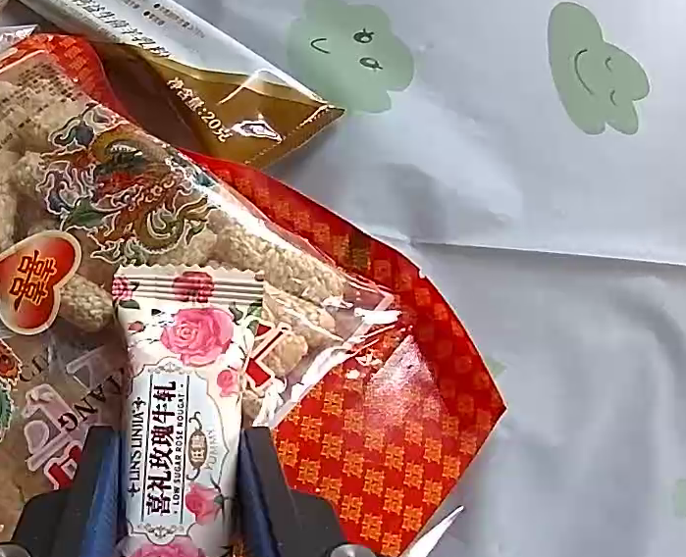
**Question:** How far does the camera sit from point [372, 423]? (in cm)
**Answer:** Roughly 13.2 cm.

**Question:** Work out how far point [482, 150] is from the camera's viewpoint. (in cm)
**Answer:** Around 18.7 cm.

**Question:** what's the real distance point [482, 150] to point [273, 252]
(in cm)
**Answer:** Somewhere around 8.4 cm.

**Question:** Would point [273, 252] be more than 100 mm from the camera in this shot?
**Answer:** Yep

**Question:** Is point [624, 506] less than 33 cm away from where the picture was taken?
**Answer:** Yep

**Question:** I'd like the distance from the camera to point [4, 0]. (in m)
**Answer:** It's roughly 0.178 m from the lens.

